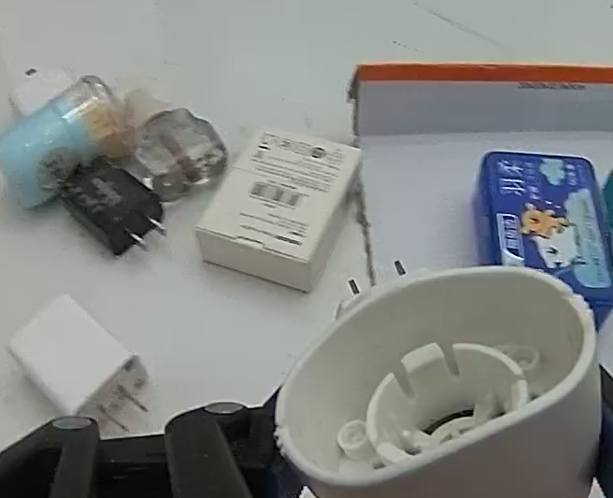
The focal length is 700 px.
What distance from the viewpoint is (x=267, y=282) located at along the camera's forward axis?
33.2 cm

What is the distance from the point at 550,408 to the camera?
0.294ft

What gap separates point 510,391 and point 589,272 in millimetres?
196

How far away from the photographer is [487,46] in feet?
1.464

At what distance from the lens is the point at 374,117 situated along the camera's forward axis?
0.376 meters

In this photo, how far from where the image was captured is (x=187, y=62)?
44.0cm

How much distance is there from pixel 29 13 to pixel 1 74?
7.3 cm

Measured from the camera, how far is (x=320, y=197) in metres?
0.330

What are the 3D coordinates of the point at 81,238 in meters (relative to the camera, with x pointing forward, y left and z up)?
(0.353, 0.118, 0.005)

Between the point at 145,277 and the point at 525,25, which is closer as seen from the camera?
the point at 145,277

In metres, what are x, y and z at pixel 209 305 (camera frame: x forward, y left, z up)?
(0.326, 0.046, -0.026)

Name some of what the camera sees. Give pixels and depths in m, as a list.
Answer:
- white plastic shell marked SUPERB (449, 404): 0.120 m
- orange-rimmed box (551, 71): 0.356 m
- blue tin (547, 225): 0.304 m
- black plug (112, 202): 0.338 m
- white charger (79, 362): 0.280 m
- white carton (280, 206): 0.328 m

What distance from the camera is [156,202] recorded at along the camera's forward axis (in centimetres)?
34.8

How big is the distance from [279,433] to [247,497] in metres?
0.023

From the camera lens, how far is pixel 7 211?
1.200 feet

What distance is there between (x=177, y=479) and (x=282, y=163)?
265 mm

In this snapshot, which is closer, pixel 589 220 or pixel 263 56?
pixel 589 220

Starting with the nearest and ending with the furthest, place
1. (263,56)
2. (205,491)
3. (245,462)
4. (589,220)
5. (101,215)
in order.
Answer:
(205,491), (245,462), (589,220), (101,215), (263,56)
